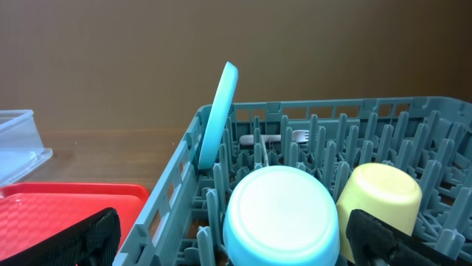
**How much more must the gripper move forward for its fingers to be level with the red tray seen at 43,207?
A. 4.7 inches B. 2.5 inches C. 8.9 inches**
C

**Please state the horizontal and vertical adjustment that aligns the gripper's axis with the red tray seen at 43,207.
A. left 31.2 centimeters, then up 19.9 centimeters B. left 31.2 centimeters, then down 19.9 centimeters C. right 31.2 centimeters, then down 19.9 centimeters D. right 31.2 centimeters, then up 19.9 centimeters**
B

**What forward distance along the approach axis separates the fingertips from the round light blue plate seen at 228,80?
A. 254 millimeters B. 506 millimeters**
A

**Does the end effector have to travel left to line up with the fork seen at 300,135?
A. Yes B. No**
B

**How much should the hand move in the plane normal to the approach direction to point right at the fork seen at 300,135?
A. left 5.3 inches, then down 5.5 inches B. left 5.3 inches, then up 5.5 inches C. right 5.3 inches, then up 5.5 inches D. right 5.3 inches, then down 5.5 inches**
D

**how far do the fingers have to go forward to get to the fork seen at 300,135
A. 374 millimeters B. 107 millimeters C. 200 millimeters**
A

